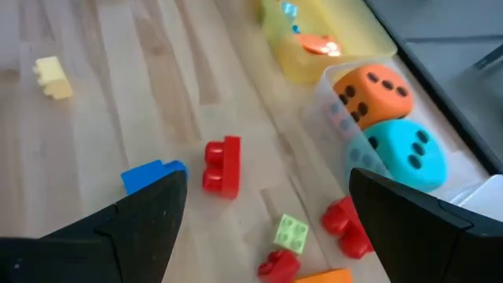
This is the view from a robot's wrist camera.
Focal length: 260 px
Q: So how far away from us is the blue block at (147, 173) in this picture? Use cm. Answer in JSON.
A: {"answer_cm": 24.2}
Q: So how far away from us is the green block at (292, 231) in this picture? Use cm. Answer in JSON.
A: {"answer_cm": 26.7}
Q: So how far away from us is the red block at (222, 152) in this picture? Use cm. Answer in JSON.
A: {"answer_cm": 28.1}
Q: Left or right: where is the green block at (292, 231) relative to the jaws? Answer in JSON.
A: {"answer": "right"}
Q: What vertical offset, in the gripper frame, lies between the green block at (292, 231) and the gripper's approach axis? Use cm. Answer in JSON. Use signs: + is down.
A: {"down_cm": 12.8}
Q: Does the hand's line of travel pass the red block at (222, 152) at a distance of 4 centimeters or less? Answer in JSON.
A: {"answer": false}
